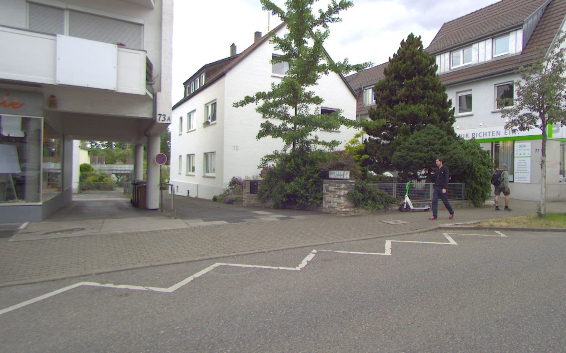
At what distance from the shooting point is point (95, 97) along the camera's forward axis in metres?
10.3

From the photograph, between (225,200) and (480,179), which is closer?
(480,179)

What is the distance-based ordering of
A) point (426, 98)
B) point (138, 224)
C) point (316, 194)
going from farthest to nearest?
point (426, 98)
point (316, 194)
point (138, 224)

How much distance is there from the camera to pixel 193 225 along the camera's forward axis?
28.7 ft

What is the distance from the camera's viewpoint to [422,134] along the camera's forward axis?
557 inches

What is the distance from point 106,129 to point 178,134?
13.4 meters

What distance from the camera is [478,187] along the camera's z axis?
572 inches

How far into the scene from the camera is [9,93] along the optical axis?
30.3 feet

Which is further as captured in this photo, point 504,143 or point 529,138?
point 504,143

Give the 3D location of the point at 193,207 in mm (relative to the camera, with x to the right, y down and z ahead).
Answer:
(-3365, 1117, 13501)

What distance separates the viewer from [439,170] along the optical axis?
1076cm

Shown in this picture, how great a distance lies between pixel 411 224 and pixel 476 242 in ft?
7.22

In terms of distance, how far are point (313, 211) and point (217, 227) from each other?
363 centimetres

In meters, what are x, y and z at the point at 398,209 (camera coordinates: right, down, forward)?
(4.05, 1.10, 12.22)

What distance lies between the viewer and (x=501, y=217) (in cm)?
1043

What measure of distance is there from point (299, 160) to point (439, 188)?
5.05 metres

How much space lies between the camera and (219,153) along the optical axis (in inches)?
779

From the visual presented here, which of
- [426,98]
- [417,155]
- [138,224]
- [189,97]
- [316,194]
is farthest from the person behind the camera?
[189,97]

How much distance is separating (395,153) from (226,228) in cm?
873

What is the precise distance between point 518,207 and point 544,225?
4.51 m

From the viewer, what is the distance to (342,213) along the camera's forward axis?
11.0 metres

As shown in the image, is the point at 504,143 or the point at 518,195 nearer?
the point at 518,195

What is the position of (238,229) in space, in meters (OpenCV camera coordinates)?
(-1.05, 1.20, 8.39)
